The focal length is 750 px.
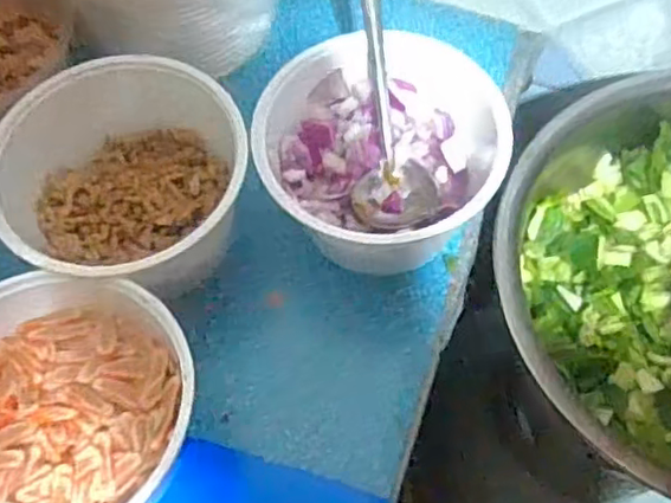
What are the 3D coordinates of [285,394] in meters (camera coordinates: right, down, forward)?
(-0.034, 0.100, 0.528)

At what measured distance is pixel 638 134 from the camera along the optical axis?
648 millimetres

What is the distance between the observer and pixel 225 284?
558 millimetres

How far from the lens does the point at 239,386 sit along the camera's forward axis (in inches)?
20.80

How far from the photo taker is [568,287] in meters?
0.580

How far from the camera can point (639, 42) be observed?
0.647m

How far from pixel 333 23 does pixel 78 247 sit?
1.067ft

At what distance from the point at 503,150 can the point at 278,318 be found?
0.657ft

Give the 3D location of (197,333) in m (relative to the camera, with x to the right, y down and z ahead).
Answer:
(-0.098, 0.058, 0.540)

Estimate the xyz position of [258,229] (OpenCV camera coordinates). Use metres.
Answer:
(-0.057, -0.017, 0.574)

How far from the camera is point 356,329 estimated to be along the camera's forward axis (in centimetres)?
54.8

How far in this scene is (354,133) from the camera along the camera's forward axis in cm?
56.8

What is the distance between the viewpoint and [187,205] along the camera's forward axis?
55.0 cm

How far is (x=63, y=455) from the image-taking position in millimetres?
448
